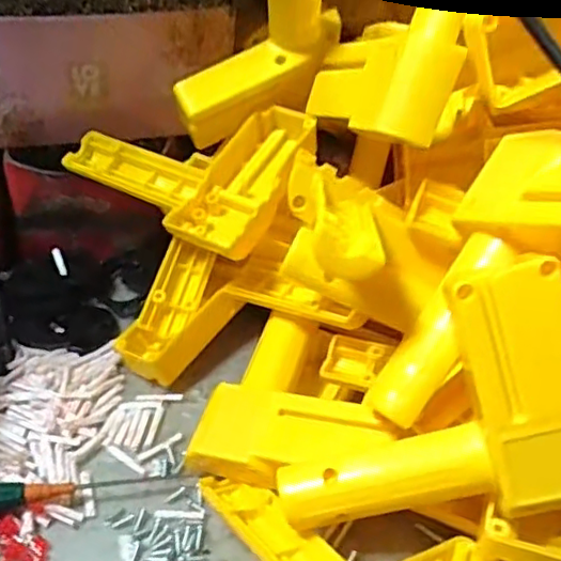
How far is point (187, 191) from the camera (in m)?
0.41
